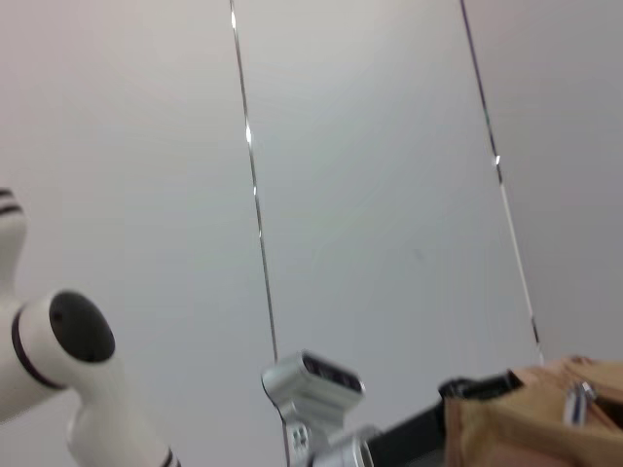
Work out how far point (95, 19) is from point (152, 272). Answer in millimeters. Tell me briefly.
Point (152, 272) lies at a distance from point (95, 19) of about 397 mm.
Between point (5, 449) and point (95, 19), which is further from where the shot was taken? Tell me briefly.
From the camera's viewpoint, the farther of point (95, 19) and point (5, 449) is point (95, 19).
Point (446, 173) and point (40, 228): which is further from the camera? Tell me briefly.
Comparing how far point (446, 173) and point (40, 228) are from the camera, the farther is point (446, 173).
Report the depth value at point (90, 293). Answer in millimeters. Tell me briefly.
Along the camera's viewing axis, point (90, 293) is 808 mm out.
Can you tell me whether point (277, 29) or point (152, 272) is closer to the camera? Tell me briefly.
In the comparison between point (277, 29) and point (152, 272), the closer to the camera is point (152, 272).
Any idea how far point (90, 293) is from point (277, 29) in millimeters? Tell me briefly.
In the real scene, point (90, 293) and point (277, 29) are separated by 501 mm, point to point.
